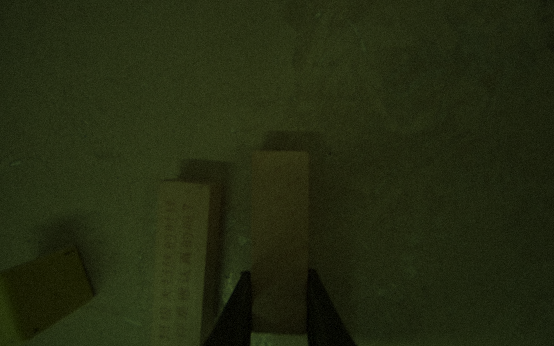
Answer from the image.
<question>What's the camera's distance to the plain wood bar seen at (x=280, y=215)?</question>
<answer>84 millimeters</answer>
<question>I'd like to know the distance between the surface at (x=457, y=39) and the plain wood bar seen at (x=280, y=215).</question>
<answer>111 millimeters</answer>
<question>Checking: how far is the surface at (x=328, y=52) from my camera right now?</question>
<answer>95 millimeters</answer>
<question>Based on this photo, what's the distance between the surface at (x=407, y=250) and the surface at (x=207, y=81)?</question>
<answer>126 millimeters</answer>
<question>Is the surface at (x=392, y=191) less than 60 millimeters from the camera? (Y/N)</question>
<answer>N</answer>
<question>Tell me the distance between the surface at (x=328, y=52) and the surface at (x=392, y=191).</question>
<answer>70 millimeters</answer>
